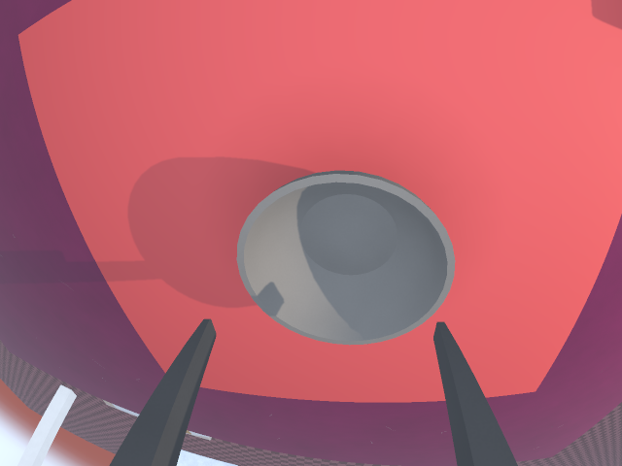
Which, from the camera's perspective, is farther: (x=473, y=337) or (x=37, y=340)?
(x=37, y=340)

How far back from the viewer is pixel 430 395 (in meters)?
0.227

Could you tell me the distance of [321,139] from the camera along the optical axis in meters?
0.134

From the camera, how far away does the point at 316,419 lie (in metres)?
0.272

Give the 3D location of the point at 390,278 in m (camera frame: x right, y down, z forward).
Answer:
(0.037, 0.021, 0.158)

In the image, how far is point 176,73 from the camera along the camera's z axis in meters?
0.127

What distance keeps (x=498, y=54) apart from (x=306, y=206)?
10.0 centimetres

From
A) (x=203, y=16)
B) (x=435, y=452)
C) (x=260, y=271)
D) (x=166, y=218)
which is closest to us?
(x=203, y=16)

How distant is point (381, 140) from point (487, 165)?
0.046 metres

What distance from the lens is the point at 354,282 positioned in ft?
0.543

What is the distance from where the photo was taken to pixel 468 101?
115 millimetres

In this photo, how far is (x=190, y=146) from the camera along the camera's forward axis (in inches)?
5.70

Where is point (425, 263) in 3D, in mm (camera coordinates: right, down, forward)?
(49, 13, 141)

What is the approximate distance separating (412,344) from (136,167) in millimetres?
184

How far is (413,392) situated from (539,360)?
0.096m

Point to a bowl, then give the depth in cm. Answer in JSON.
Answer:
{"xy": [346, 257], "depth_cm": 16.0}

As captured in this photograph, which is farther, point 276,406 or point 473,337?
point 276,406

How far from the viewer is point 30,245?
211 millimetres
